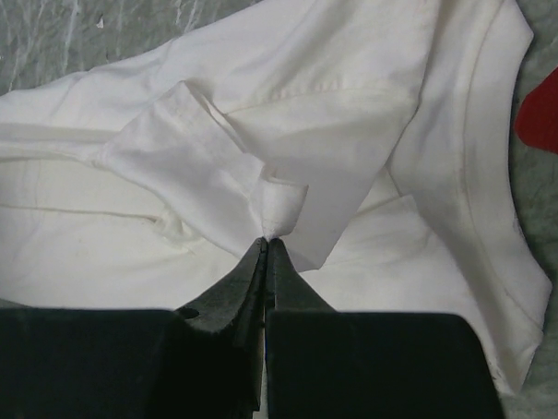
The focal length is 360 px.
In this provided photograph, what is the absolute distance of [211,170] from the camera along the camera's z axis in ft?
0.85

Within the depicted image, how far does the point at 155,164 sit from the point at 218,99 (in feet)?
0.23

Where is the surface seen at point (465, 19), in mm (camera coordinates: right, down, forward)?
(104, -106, 198)

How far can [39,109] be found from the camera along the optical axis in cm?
37.5

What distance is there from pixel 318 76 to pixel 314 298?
0.19 meters

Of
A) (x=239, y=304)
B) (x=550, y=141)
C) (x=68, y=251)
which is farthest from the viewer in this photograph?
(x=68, y=251)

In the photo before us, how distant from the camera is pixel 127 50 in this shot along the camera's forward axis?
321 millimetres

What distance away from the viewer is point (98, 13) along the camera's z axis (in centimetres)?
33.4

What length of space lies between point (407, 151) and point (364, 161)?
2.7 cm

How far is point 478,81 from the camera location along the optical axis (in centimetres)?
19.8

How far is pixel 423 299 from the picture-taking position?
226mm

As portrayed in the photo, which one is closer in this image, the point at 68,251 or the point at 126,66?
the point at 126,66

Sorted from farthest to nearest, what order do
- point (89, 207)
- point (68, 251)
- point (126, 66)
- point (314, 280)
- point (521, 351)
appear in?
point (68, 251) > point (89, 207) > point (126, 66) > point (314, 280) > point (521, 351)

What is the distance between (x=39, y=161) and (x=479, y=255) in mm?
437

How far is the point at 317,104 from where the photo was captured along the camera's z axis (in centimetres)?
24.3

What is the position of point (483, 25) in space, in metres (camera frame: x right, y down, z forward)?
(0.112, -0.101, 0.194)

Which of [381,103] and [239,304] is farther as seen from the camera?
[381,103]

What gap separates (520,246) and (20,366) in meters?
0.23

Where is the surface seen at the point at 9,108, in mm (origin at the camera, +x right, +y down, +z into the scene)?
(-298, -112, 397)

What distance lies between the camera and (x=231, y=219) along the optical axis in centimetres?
22.5

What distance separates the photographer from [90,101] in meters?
0.33

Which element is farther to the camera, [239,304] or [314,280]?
[314,280]

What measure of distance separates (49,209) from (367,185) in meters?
0.36
